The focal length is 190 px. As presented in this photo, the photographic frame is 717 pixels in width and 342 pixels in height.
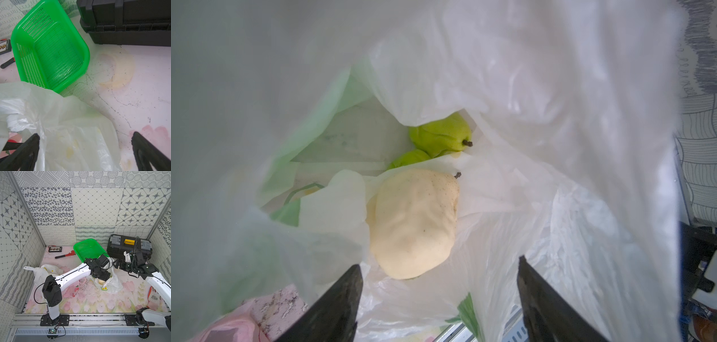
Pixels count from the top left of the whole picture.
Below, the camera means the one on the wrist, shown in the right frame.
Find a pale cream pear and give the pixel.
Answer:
(416, 225)

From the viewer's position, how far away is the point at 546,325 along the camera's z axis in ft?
0.239

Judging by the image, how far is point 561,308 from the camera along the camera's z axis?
66 mm

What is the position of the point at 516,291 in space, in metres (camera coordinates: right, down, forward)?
(0.094, 0.143, 0.236)

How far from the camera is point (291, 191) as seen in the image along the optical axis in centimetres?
22.1

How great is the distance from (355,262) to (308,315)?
0.082 metres

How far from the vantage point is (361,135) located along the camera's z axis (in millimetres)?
238

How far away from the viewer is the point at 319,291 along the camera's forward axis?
135 mm

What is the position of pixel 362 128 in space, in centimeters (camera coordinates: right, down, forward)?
(-9.6, -4.4, 23.8)

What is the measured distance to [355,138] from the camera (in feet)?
0.776

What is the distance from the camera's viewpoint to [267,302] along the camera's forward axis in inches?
8.79

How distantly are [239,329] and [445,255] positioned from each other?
16.4 centimetres

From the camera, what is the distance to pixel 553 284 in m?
0.268

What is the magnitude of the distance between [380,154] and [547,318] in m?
0.222

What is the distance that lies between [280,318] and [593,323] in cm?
38.7
